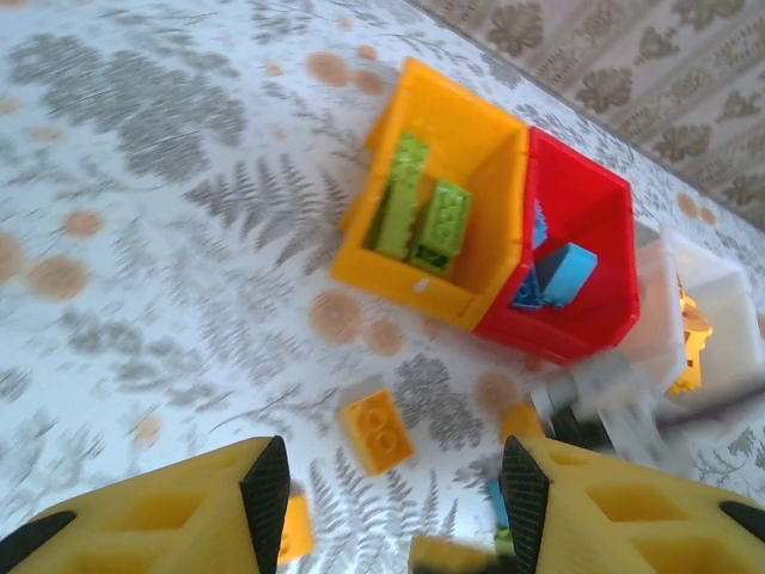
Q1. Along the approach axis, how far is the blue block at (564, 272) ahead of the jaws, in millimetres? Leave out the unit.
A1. 308

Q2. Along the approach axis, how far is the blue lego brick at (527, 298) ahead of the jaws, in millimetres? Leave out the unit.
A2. 289

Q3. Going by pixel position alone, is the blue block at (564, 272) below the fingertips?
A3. no

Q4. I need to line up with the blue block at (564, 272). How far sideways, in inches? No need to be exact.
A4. right by 6

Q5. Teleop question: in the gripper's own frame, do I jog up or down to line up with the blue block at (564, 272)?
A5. down

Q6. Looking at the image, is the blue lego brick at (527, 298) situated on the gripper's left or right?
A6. right

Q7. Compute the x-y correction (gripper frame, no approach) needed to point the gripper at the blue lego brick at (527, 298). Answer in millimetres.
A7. right by 119, down by 112

